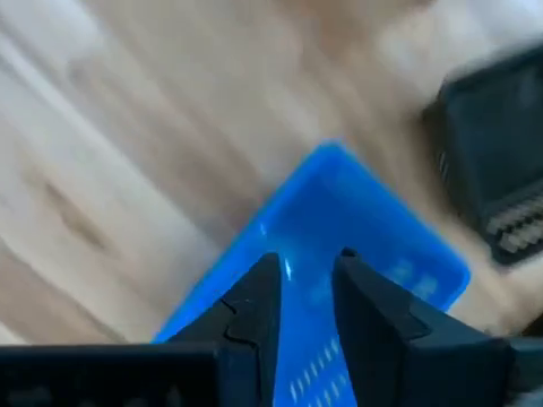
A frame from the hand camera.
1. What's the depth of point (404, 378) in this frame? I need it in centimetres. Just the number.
6.1
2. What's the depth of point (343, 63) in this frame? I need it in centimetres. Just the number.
23.4
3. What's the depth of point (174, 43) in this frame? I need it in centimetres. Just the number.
22.1
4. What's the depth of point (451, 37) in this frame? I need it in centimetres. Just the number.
23.9
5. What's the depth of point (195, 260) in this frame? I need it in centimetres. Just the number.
24.1
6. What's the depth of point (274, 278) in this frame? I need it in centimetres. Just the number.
8.6
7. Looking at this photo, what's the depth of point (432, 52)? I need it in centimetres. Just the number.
23.9
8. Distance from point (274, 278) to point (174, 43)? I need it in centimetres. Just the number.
18.6
